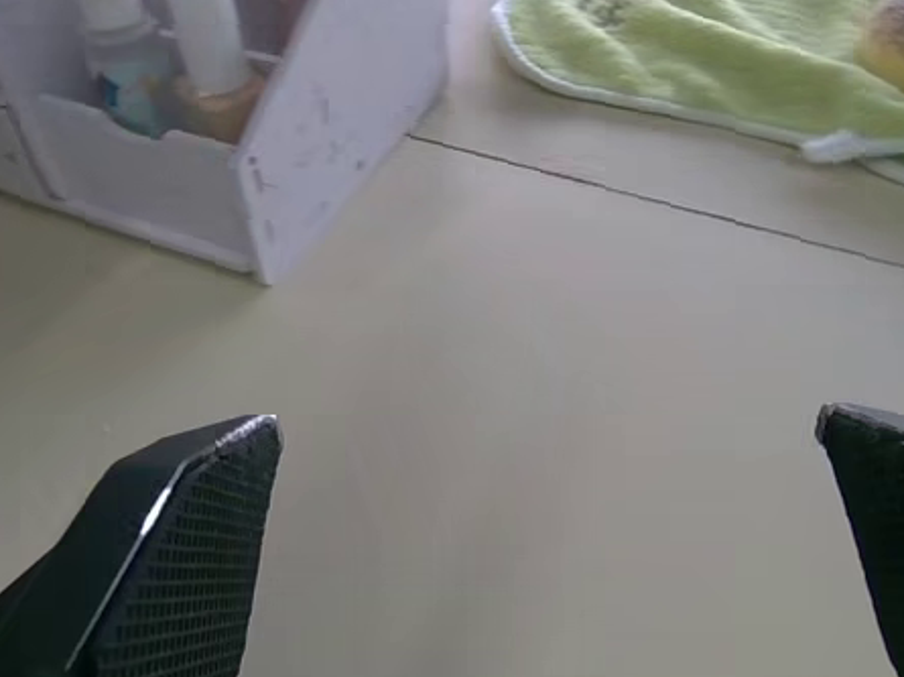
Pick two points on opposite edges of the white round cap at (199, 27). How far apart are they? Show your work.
Actual span ≈ 2.5 cm
Endpoints: (175, 34), (238, 18)
Span in pixels = √((238 - 175)² + (34 - 18)²) = 65 px
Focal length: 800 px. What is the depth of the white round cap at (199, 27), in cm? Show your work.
Depth = focal length · actual span / span in pixels = 800 · 2.5 / 65 = 30.8 cm
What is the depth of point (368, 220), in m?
0.38
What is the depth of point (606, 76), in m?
0.45
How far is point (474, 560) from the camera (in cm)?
26.4
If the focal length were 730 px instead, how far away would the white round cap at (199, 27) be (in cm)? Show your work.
Depth = focal length · actual span / span in pixels = 730 · 2.5 / 65 = 28.1 cm
